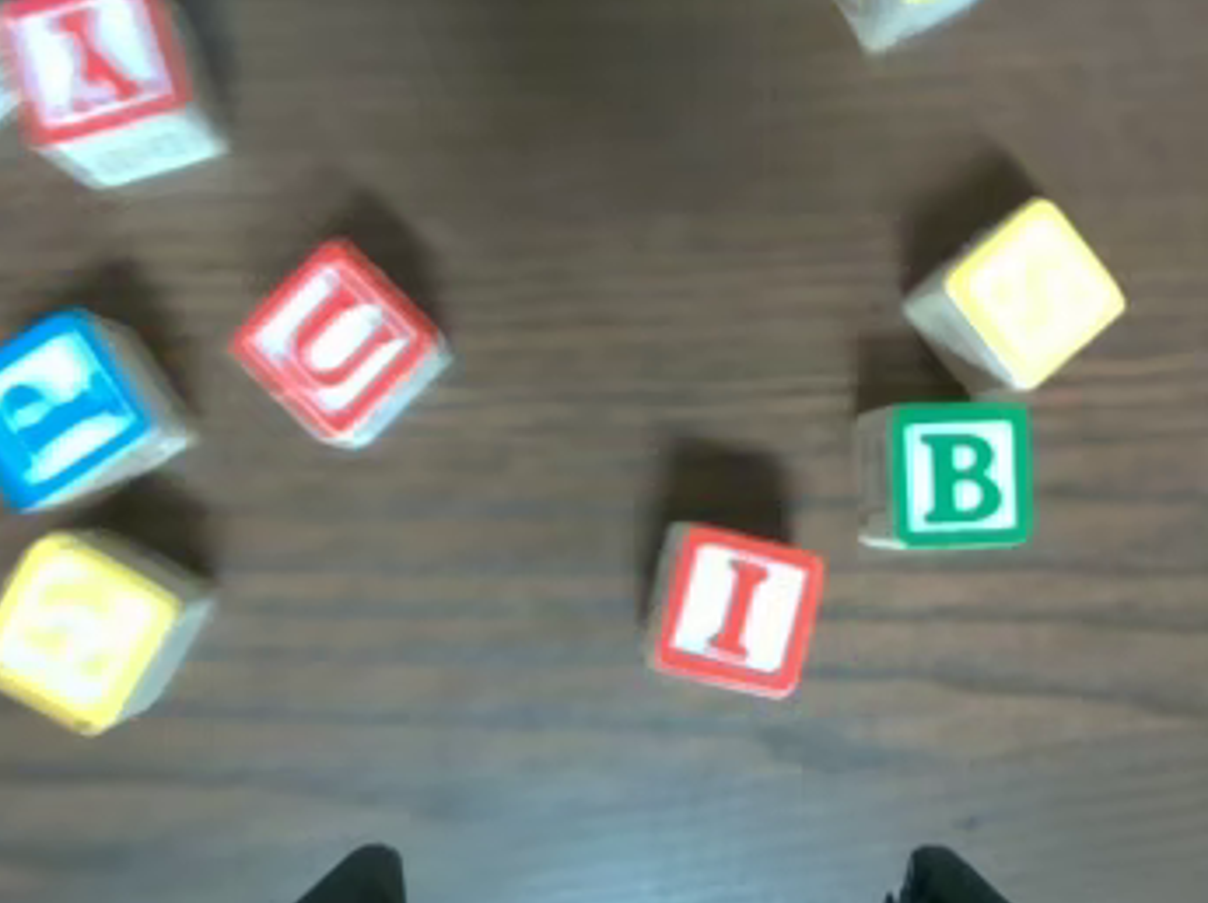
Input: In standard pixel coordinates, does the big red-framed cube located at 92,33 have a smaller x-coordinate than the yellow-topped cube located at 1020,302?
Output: Yes.
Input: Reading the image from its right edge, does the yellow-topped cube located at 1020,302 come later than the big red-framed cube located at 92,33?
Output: No.
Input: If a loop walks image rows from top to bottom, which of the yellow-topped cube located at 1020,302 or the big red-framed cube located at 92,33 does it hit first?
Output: The big red-framed cube.
